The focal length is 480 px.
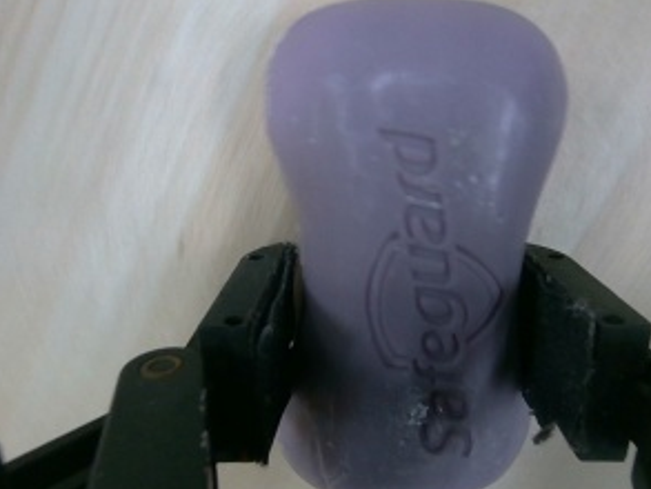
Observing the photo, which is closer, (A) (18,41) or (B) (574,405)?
(B) (574,405)

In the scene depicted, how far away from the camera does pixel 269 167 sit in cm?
10.1

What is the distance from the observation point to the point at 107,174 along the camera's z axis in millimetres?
101

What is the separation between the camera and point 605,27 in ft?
0.31

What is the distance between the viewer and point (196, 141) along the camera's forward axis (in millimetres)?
100

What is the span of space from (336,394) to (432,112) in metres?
0.04

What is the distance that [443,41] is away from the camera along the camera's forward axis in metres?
0.07

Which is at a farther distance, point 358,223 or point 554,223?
point 554,223

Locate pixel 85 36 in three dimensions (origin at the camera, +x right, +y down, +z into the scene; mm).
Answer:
(-45, -40, 95)

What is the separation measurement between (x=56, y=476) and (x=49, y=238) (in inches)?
2.20

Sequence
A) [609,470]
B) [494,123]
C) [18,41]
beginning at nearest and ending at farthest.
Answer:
[494,123]
[18,41]
[609,470]

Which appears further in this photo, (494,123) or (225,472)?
(225,472)

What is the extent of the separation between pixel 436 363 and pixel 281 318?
0.03m

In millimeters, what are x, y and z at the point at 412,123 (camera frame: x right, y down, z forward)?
(12, -16, 64)

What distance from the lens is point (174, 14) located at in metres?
0.09

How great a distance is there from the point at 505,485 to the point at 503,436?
0.190ft

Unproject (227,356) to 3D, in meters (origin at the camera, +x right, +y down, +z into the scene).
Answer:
(-0.013, 0.016, 0.068)

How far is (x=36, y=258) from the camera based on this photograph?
105 mm

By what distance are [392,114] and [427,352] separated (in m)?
0.03

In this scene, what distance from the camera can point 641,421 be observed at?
64mm

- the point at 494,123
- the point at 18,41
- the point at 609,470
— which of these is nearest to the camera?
the point at 494,123

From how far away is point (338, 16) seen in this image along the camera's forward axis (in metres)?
0.07

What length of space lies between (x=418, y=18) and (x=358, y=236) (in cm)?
3.2
